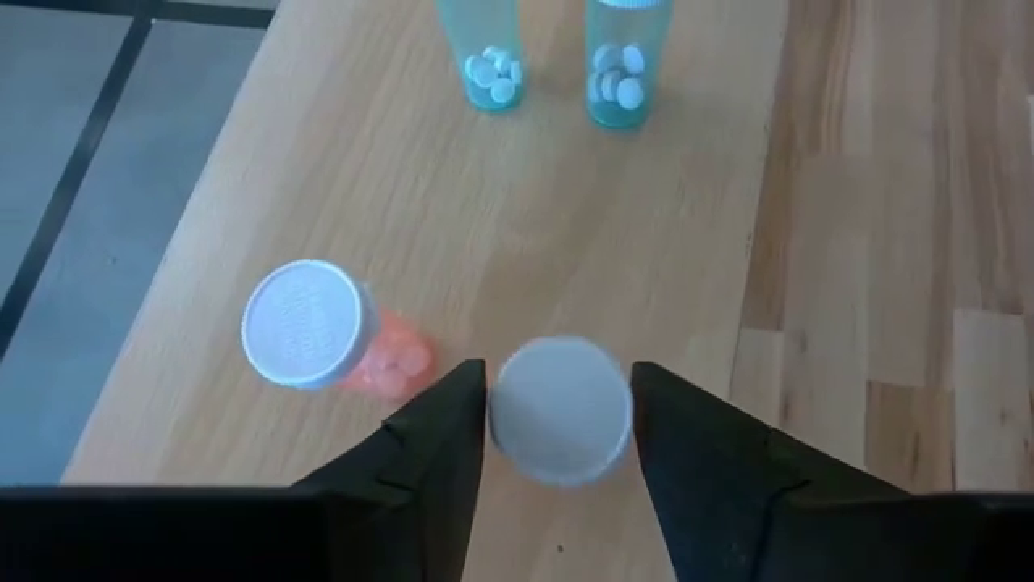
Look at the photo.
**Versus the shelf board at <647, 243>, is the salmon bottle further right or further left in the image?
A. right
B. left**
B

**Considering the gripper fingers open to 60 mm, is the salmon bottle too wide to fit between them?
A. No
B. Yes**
A

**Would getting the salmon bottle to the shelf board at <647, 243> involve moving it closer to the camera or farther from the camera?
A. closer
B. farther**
B

